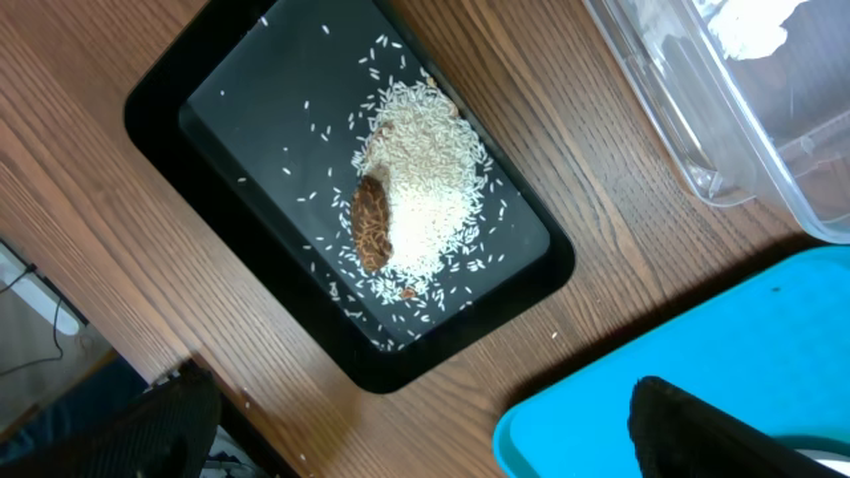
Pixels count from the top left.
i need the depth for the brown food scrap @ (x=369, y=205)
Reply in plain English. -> Looks like 0.291 metres.
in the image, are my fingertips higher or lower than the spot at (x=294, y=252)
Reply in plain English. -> The fingertips are lower in the image.
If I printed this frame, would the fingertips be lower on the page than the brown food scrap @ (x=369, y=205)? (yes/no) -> Yes.
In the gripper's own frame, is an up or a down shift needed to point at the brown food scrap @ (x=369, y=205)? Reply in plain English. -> Move the gripper down.
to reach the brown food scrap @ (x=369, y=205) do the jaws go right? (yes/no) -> No
